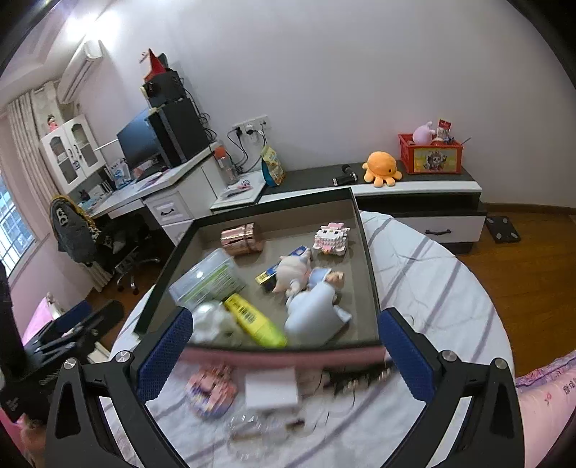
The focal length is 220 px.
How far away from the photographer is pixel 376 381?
162 mm

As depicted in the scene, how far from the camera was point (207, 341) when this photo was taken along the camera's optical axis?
0.641ft

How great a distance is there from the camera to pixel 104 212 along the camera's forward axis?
1296mm

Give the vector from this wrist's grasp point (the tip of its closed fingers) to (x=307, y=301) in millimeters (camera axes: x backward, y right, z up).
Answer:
(-64, 20, -12)

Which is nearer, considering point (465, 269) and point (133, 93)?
point (465, 269)

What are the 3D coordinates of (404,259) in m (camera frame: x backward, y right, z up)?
(-0.252, 0.153, -0.016)

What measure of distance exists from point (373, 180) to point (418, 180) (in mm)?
230

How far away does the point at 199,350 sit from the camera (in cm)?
19.2

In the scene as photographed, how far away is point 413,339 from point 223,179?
1.437m

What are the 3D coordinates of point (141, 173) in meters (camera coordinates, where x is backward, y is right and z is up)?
(-1.599, -1.261, 0.652)

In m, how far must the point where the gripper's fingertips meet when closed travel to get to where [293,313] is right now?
0.072

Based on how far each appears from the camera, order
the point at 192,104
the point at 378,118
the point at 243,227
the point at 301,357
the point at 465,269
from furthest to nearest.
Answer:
the point at 192,104 > the point at 378,118 > the point at 243,227 > the point at 465,269 > the point at 301,357

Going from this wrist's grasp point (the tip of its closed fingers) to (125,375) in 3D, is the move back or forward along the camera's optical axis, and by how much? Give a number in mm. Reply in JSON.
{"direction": "back", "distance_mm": 76}

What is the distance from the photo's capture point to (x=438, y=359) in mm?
61

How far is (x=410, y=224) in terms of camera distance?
3.187ft

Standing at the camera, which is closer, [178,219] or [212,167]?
[178,219]

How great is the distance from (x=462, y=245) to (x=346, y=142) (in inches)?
35.06

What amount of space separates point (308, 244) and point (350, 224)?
0.236ft

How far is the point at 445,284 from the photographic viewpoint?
205mm

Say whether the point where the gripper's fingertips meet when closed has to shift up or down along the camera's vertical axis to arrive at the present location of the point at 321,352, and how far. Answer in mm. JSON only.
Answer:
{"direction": "down", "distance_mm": 46}

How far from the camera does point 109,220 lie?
1384 millimetres

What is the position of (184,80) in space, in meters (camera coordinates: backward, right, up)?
(-1.031, -0.645, 1.080)

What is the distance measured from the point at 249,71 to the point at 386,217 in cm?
120.1

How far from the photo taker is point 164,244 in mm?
2011

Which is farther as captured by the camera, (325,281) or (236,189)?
(236,189)

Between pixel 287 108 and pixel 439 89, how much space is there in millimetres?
894

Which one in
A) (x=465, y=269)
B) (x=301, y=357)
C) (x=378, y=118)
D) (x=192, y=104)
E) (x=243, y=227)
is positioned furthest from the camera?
(x=192, y=104)
